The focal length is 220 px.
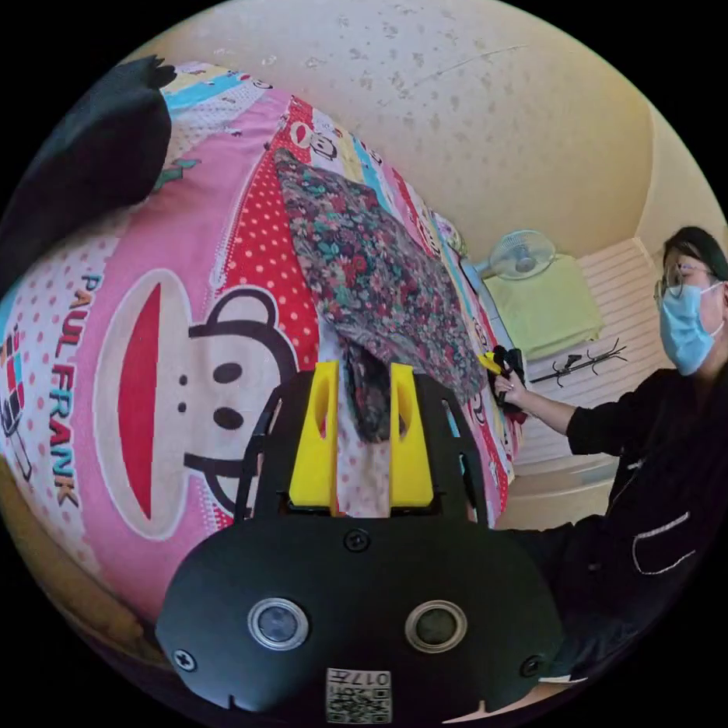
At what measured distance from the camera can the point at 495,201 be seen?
44.73 inches

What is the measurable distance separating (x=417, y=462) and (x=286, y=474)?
0.150 feet

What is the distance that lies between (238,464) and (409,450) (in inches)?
5.64

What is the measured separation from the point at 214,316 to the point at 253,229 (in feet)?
0.392

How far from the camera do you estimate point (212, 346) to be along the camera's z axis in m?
0.157

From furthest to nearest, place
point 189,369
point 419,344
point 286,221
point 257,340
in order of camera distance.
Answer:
point 419,344 → point 286,221 → point 257,340 → point 189,369

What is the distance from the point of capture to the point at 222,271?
0.570 feet

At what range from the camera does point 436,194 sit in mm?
1112

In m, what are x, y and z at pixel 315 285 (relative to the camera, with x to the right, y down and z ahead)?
(-0.056, -0.090, 0.241)

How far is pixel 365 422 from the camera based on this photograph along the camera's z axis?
239 mm

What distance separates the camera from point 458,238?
125.3 centimetres

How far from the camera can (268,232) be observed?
21.9cm

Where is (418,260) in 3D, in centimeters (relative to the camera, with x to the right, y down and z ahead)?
(13.3, -25.3, 49.1)

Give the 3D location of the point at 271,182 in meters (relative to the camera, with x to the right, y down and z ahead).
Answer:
(-0.140, -0.274, 0.246)

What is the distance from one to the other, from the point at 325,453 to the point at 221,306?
0.170 metres

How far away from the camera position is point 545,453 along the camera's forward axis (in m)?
1.893

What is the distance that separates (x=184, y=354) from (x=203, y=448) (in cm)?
7.3

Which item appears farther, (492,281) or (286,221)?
(492,281)

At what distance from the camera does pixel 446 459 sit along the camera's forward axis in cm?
7.2

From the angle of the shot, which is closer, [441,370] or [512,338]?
[441,370]

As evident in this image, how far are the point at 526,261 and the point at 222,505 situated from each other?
5.457 ft

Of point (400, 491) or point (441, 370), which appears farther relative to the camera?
point (441, 370)

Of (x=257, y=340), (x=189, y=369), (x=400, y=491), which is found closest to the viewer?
(x=400, y=491)
